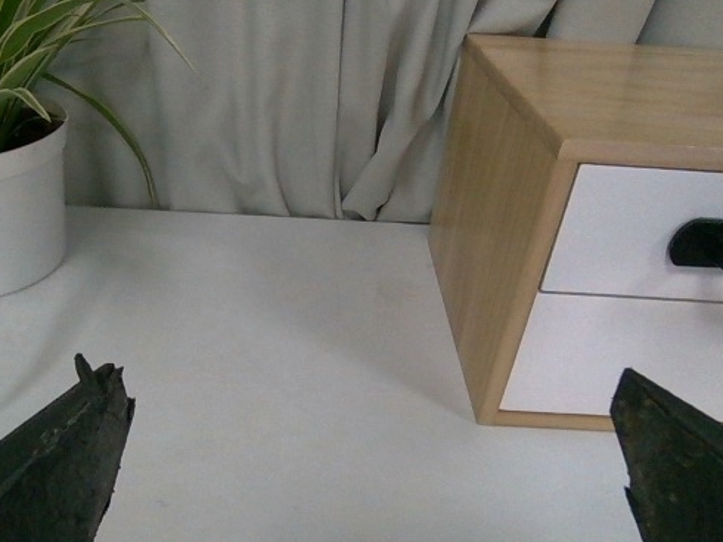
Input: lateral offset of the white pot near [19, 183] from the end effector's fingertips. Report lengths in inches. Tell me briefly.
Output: About 9.2in to the left.
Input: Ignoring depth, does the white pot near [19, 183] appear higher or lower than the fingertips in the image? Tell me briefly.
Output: The white pot near [19, 183] is higher in the image.
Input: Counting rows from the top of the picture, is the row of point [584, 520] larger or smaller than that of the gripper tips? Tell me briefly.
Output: The row number is larger for point [584, 520].
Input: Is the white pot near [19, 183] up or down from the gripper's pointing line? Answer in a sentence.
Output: Move down.
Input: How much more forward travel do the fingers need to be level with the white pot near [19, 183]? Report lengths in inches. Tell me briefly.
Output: 14.0in in the pointing direction.
